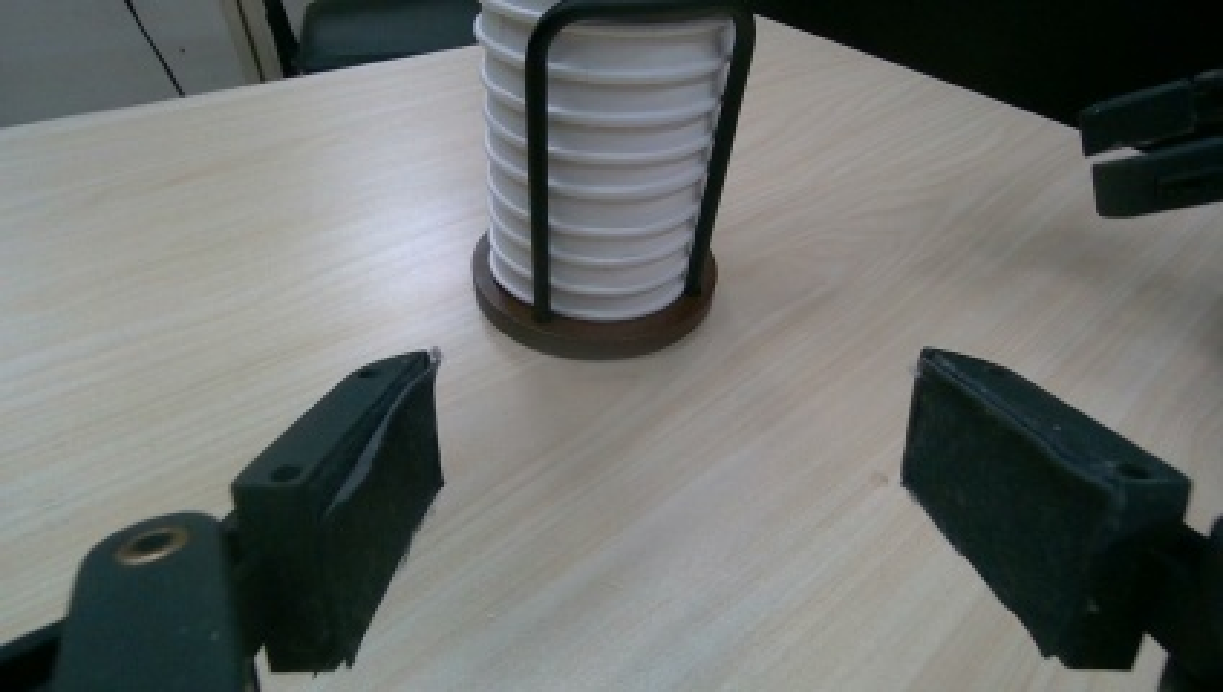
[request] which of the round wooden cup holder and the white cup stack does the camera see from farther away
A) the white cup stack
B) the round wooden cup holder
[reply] B) the round wooden cup holder
